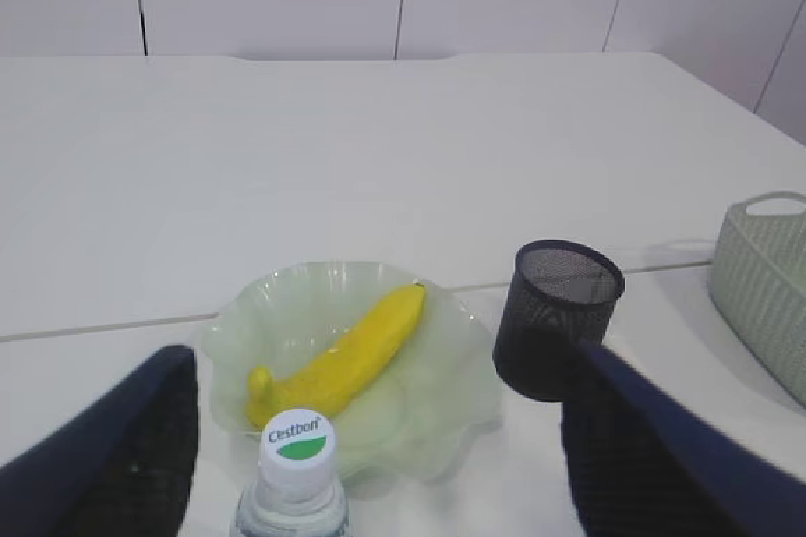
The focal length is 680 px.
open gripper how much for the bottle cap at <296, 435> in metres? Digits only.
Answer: 0.031
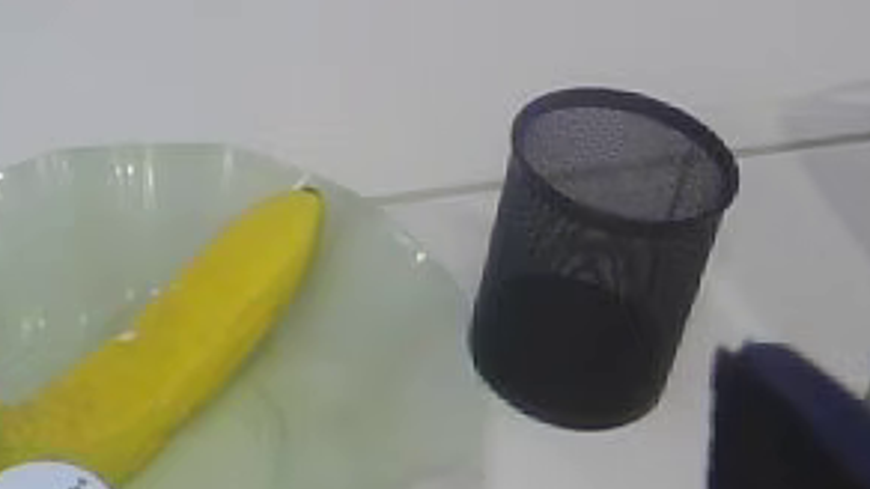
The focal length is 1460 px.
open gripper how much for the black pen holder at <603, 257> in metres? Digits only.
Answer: 0.077
